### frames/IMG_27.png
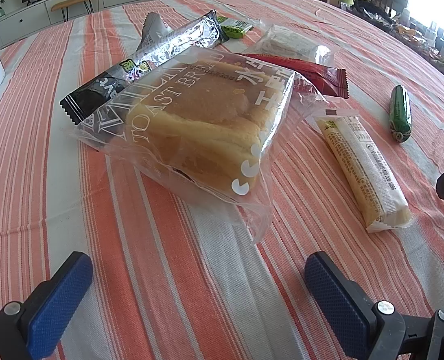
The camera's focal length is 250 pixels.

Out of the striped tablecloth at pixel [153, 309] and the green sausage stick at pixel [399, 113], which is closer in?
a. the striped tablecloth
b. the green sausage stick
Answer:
a
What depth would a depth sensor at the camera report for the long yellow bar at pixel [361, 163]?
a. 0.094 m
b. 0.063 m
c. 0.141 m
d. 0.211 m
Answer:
c
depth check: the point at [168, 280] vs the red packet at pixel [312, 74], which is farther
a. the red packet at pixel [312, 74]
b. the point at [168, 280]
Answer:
a
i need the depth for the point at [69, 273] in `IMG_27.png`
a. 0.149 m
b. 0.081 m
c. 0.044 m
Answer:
b
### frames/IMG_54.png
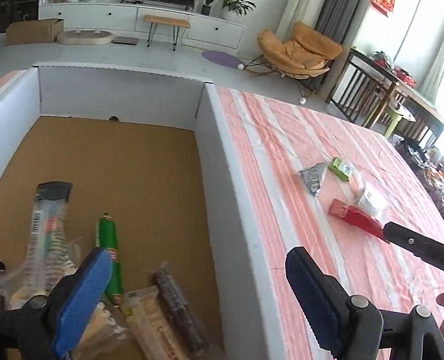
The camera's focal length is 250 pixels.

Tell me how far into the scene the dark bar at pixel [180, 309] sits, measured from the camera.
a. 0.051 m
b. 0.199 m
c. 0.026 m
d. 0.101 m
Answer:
b
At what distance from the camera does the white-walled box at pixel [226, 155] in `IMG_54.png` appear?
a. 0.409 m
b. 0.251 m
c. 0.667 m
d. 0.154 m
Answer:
b
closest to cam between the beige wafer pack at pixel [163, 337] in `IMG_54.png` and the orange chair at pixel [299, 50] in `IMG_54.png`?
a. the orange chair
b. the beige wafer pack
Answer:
b
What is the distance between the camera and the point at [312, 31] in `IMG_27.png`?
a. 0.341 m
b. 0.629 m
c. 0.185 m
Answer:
a
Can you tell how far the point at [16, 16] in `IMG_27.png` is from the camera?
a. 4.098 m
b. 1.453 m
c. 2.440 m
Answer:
b
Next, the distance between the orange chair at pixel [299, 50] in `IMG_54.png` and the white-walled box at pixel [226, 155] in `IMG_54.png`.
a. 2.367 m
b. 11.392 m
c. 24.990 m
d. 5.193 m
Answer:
a
